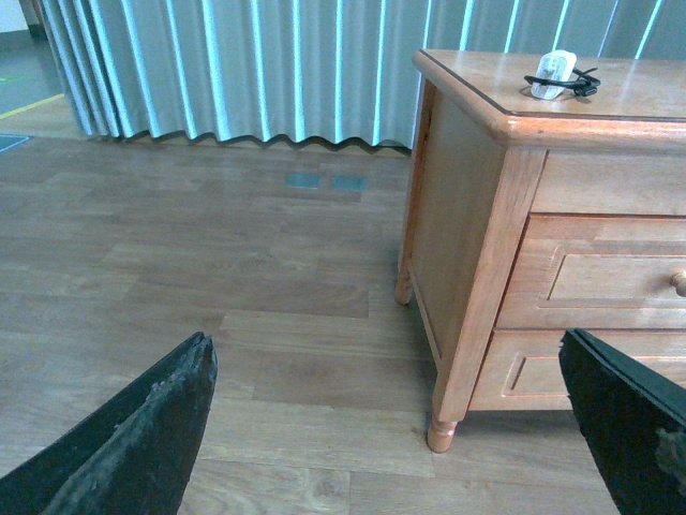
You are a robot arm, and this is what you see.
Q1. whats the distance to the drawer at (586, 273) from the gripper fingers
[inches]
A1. ~17.0 inches.

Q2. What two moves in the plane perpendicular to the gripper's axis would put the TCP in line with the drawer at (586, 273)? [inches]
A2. Right by 9.9 inches, down by 6.6 inches.

